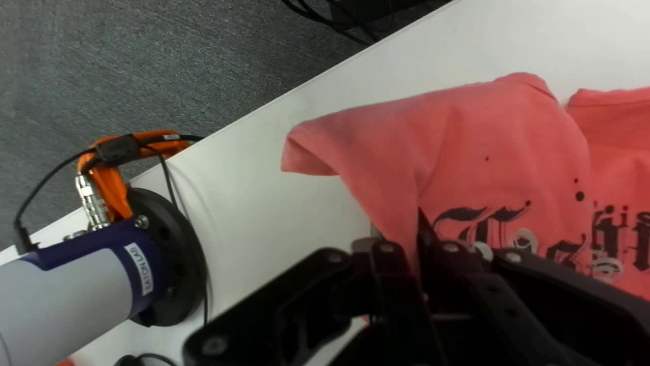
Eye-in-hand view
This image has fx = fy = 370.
> need distance pixel <276, 20> to pixel <58, 206>
a. 42.9 centimetres
b. 131.8 centimetres
c. 75.2 centimetres
b
> Find the real distance, not the image one, between pixel <197, 160> and pixel <185, 170>.
a. 2.1 centimetres
b. 3.3 centimetres
a
> How far does pixel <304, 190> sit from pixel <156, 332>?
a. 27.9 centimetres
b. 55.4 centimetres
c. 14.0 centimetres
d. 110.2 centimetres
a
> Tell me if pixel <185, 170> is nearer to the camera than 82 centimetres.
a. No
b. Yes
b
> Is pixel <274, 85> more remote from the camera than pixel <197, 160>?
a. No
b. Yes
b
> Please compare pixel <156, 332> and pixel <276, 20> and say which is nearer to the camera.
a. pixel <276, 20>
b. pixel <156, 332>
b
> What distance is pixel <304, 190> from the camera at?
a. 12.6 centimetres
b. 32.6 centimetres
c. 20.2 centimetres
d. 52.5 centimetres
b
> How far is pixel <58, 206> from me, looking through this camera?
a. 359.3 centimetres
b. 166.4 centimetres
c. 1674.5 centimetres
d. 775.7 centimetres
b
